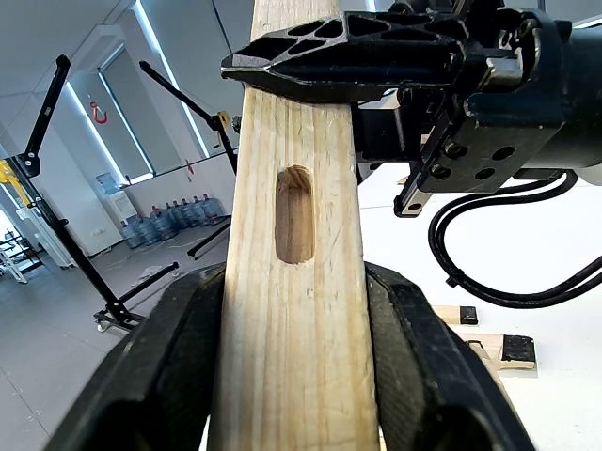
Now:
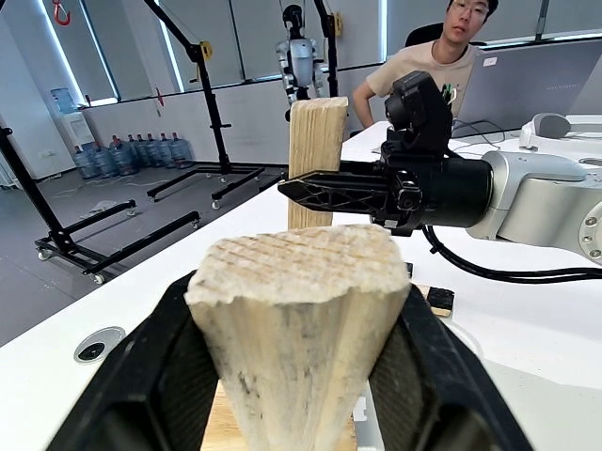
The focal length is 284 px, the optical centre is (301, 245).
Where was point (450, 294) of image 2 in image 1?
[528, 341]
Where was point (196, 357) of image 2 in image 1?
on the gripper
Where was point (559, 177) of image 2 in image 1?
out of view
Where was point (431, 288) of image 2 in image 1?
[505, 337]
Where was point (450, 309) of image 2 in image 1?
[533, 361]
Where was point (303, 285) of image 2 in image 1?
moved
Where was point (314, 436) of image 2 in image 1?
out of view
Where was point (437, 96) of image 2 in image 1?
moved
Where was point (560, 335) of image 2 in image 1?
out of view
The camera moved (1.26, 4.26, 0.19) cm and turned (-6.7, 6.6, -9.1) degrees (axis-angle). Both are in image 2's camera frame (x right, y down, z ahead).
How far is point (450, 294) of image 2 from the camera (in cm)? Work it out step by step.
Match in image 1: (528, 341)
Lens distortion: small
Corrected for the turn = (528, 341) rotated by (6.7, -6.6, 9.1) degrees = (459, 328)
Shift in y = 328 − 294 = 34 px
Pixels from centre = 328 − 245 = 83 px
Depth = (focal length × move down − pixels from centre × move ahead) ÷ shift = (284 × 4.26 − 83 × 0.19) ÷ 34 = (1209.84 − 15.77) ÷ 34 = 1194.07 ÷ 34 = 35.1 cm
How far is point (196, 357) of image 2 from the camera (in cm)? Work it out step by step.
Match in image 1: it moves with the camera, so can't triangulate
Depth ≈ 6.4 cm
